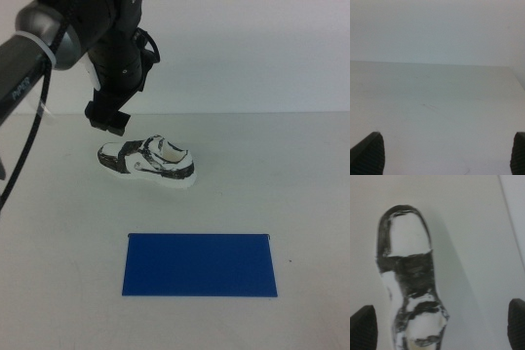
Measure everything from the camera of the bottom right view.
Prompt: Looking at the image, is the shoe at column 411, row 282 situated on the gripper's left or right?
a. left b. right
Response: a

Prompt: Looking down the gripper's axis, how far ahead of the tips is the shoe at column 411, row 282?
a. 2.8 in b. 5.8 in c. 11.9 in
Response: a

